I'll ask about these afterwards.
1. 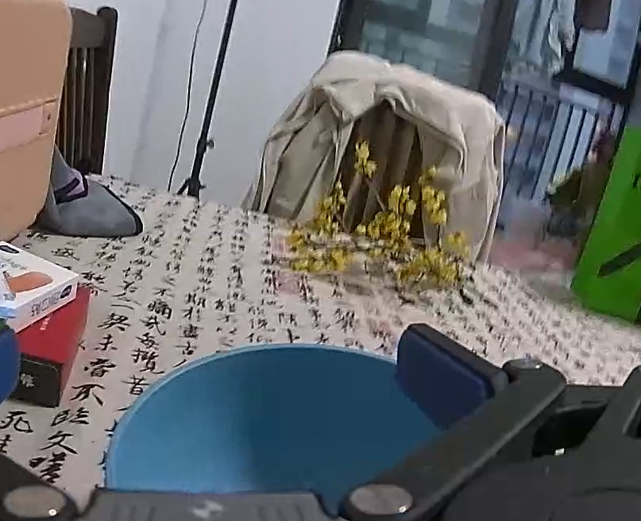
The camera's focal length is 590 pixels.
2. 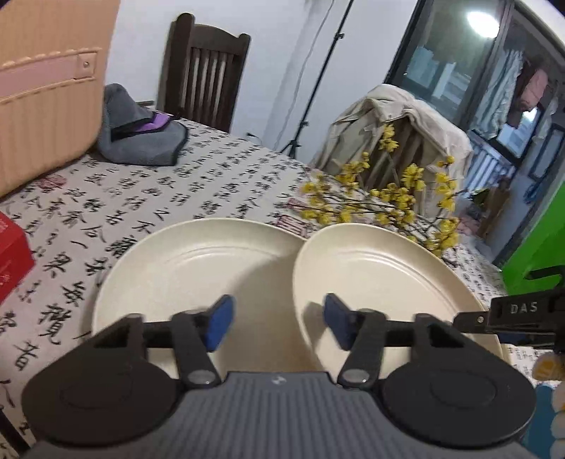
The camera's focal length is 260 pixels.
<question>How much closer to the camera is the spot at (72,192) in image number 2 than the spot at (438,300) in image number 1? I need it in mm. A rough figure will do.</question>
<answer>514 millimetres</answer>
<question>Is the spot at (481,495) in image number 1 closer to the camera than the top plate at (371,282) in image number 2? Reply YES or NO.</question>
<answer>YES</answer>
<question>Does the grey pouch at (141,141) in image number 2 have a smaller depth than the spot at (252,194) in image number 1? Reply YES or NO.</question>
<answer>YES</answer>
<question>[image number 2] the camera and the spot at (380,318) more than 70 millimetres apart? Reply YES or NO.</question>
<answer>YES</answer>
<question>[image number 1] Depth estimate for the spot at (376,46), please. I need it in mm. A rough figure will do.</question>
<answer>2220 millimetres</answer>
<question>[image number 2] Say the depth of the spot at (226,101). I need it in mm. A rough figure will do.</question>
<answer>874 millimetres</answer>
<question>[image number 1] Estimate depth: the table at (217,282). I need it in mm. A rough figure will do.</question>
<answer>597 millimetres</answer>
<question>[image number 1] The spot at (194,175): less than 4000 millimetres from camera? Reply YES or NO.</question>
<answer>YES</answer>
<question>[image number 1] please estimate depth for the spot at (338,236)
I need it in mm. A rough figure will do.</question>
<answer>806 millimetres</answer>
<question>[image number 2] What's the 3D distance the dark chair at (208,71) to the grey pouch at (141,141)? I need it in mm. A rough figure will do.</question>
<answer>523 millimetres</answer>
